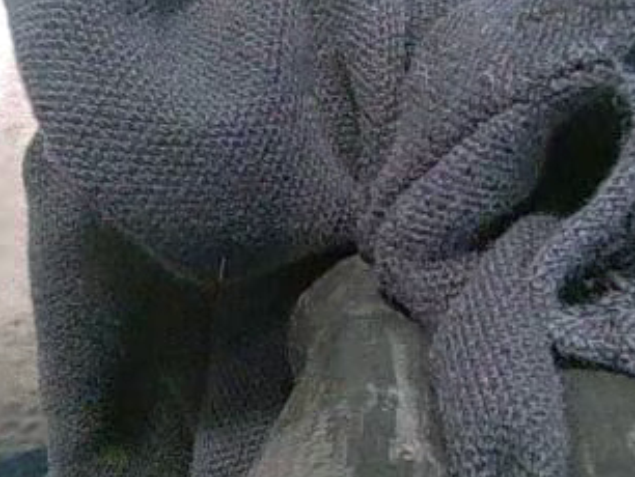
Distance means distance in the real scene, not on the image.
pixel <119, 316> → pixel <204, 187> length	2.8 centimetres
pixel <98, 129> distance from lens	7.3 centimetres
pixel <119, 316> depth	9.6 centimetres
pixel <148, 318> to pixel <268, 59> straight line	3.5 centimetres
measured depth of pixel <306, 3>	8.1 centimetres
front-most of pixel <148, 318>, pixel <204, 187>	Pixel <204, 187>
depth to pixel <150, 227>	7.6 centimetres
